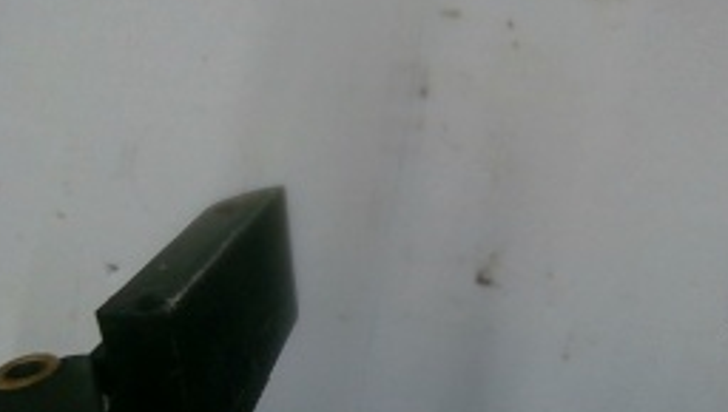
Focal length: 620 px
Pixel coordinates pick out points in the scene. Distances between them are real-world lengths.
the spot at pixel (129, 123) to the spot at pixel (652, 342) dist: 225mm.
the spot at pixel (129, 123) depth value: 268mm.
the spot at pixel (365, 163) distance from viewpoint: 243mm.
